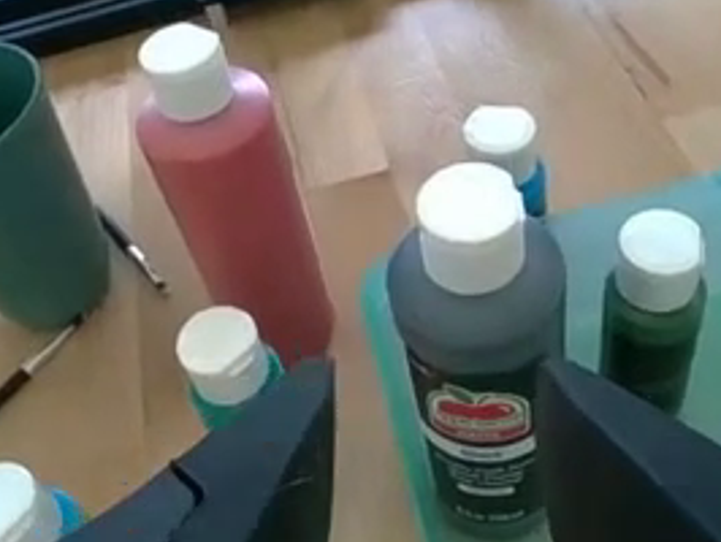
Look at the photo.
> For my lab report, what is the width of the dark bottle at (478,359)? Use m.
0.042 m.
> So how far away from us is the green bottle at (654,302) in this picture? Use m.
0.286 m.
> Distance, the dark bottle at (478,359) to the green bottle at (654,302)? Use m.
0.085 m.
